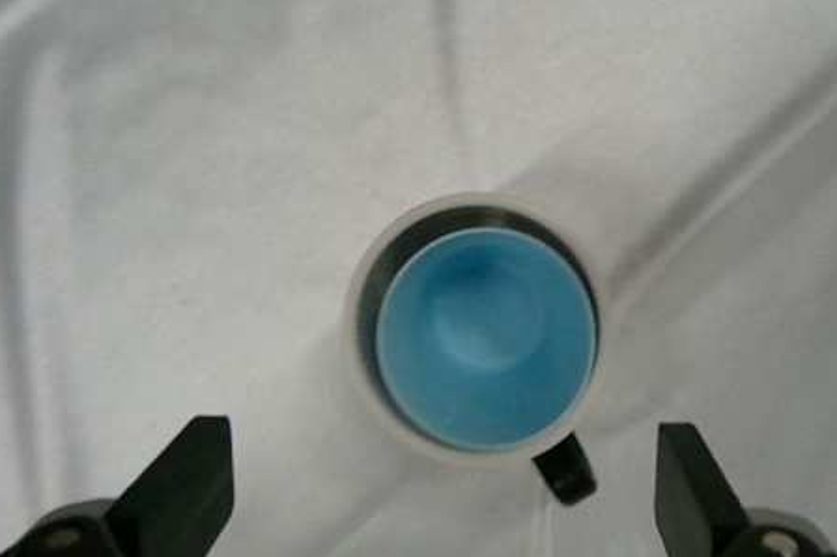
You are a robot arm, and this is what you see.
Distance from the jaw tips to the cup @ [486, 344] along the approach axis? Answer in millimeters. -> 105 millimeters.
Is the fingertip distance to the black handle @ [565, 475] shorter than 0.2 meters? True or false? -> True.
